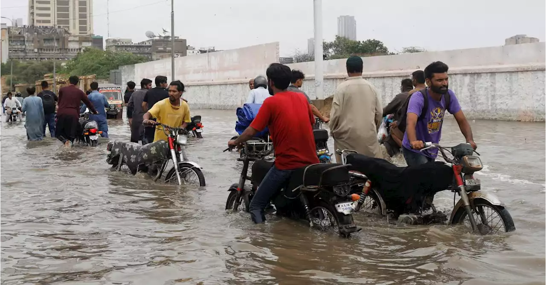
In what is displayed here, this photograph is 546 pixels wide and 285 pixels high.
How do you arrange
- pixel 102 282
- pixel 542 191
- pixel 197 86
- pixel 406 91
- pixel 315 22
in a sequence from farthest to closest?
pixel 197 86 → pixel 315 22 → pixel 406 91 → pixel 542 191 → pixel 102 282

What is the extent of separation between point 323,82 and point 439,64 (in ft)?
80.3

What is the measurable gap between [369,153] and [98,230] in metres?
2.90

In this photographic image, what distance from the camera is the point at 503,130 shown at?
18016mm

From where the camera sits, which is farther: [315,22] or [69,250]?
[315,22]

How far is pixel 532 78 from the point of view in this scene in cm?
2081

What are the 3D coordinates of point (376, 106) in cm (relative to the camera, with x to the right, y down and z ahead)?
(112, -39, 717)

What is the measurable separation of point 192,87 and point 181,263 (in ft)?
142

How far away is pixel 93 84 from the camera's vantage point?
16.6 m

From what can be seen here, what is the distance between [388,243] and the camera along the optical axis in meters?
5.89

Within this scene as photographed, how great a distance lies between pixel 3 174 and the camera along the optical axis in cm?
1124

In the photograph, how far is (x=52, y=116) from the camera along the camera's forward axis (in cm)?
1816

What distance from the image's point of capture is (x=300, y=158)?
6.00 meters

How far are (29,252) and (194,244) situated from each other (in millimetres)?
1396

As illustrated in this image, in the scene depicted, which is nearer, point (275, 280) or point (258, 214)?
point (275, 280)

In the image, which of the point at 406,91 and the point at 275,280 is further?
the point at 406,91

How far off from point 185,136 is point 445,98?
4137 mm

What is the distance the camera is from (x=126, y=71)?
2505 inches

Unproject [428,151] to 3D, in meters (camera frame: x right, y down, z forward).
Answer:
(1.54, 0.09, 6.54)

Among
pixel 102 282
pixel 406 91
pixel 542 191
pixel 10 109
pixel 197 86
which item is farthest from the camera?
pixel 197 86

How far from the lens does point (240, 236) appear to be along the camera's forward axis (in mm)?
6125

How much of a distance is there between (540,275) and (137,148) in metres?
6.94

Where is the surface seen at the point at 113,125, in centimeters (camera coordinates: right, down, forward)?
(-652, -70, 2703)
